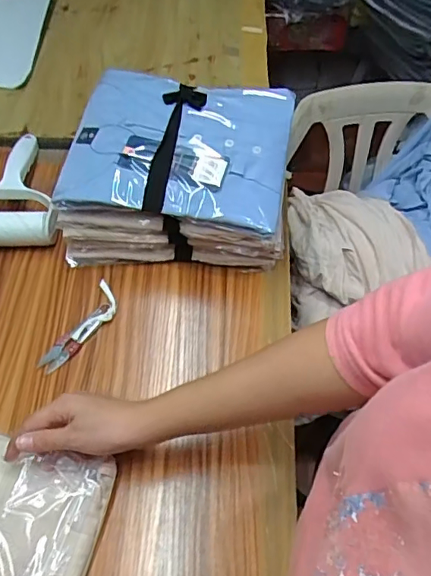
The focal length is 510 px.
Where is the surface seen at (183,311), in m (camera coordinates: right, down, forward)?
(-0.038, 0.028, 0.610)

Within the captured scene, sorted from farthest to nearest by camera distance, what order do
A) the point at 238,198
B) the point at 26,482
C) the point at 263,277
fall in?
the point at 263,277
the point at 238,198
the point at 26,482

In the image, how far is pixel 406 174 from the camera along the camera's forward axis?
3.483 ft

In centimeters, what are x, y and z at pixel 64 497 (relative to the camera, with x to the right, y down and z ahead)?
(-13.7, 18.9, 45.9)

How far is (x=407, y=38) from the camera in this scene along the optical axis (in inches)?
60.35

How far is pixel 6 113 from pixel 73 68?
13.6 centimetres

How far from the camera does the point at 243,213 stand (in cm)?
56.4

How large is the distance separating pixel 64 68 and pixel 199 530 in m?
0.71

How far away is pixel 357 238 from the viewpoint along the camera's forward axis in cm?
86.7

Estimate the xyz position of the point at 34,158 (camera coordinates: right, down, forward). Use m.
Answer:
(-0.251, -0.178, 0.724)

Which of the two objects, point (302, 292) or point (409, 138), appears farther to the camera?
point (409, 138)

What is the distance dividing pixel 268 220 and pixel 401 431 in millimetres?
357

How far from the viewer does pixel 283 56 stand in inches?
73.30

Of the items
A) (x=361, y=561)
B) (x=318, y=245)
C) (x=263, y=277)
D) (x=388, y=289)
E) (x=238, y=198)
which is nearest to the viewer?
(x=361, y=561)

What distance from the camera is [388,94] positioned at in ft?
3.20

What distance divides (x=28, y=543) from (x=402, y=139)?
38.20 inches

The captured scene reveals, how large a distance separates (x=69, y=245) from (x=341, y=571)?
0.48 m

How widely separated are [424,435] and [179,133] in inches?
18.17

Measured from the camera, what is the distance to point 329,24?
1.72 m

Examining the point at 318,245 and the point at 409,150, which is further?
the point at 409,150

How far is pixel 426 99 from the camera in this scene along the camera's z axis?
993 millimetres

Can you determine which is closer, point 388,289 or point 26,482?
point 388,289

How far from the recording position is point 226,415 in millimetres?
425
